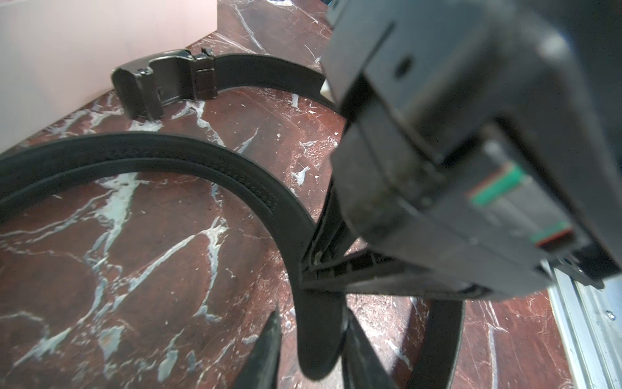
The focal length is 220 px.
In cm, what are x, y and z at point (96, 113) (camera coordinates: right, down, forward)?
(-17.6, -6.1, 17.8)

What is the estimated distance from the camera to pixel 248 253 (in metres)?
0.161

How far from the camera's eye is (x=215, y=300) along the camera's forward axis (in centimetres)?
13.9

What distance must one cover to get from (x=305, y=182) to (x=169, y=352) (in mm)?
151

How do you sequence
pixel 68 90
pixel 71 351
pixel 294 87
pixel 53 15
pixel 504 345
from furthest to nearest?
pixel 294 87 > pixel 504 345 > pixel 68 90 > pixel 53 15 > pixel 71 351

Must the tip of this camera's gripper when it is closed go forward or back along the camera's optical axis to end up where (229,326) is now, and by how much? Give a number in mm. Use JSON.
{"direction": "forward", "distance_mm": 39}

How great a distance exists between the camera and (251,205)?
0.168 m

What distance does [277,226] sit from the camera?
0.150 metres

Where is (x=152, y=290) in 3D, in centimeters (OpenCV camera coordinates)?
(-9.6, 5.5, 13.1)

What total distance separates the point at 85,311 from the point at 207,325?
0.206 ft

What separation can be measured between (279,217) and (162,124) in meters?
0.140

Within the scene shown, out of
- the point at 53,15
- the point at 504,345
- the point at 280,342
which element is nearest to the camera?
the point at 280,342

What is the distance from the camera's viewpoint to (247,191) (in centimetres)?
16.1

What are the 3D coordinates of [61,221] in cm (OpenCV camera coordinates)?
(-15.3, 1.6, 13.3)

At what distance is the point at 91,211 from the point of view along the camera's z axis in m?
0.141

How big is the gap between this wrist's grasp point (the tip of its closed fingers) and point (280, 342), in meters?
0.016

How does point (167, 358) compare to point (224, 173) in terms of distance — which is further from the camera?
point (224, 173)

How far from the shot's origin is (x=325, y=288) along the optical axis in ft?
0.292

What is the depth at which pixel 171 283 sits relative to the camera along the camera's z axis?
136 mm

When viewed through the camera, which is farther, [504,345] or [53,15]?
[504,345]

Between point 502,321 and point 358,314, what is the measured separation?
15.5 centimetres

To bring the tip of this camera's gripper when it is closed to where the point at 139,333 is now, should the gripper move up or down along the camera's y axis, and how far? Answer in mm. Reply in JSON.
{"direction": "down", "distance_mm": 22}

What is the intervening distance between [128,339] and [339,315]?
117 mm

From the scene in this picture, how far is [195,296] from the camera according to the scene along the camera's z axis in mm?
137

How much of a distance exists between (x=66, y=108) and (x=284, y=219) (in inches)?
7.32

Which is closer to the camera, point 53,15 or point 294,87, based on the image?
point 53,15

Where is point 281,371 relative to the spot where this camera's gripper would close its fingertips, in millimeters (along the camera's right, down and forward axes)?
(-18, 50, 37)
